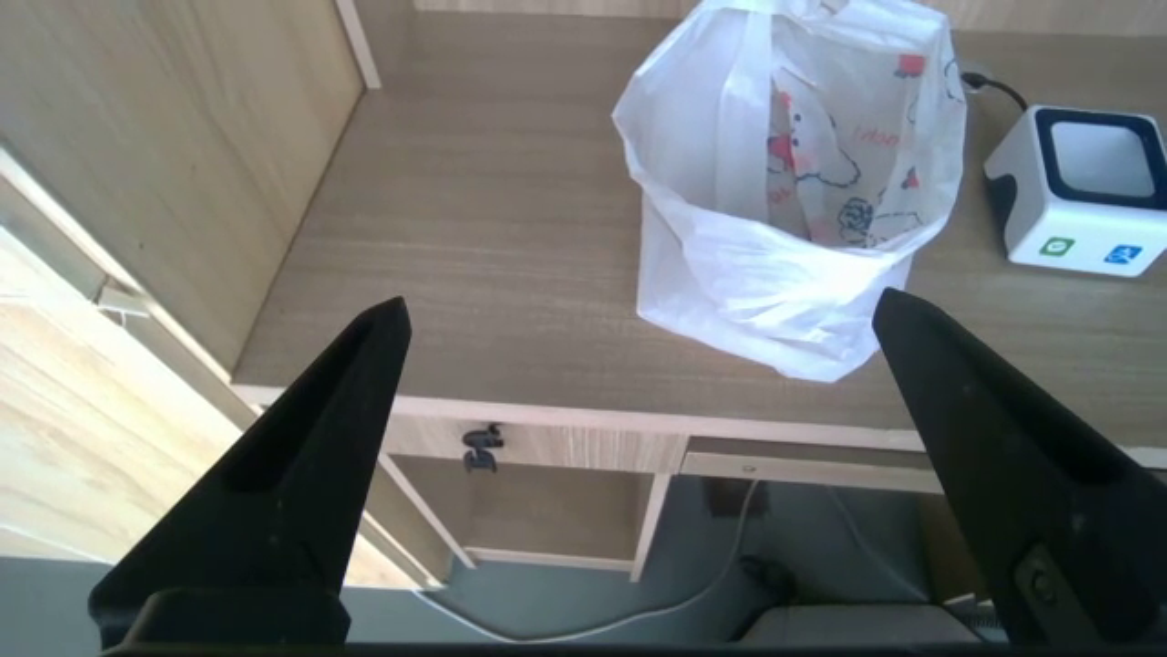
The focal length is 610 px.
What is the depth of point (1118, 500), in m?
0.07
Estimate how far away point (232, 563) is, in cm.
7.5
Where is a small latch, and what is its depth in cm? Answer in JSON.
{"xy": [484, 438], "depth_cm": 42.3}
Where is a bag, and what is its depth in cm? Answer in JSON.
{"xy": [788, 115], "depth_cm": 50.6}
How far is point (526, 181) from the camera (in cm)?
49.7
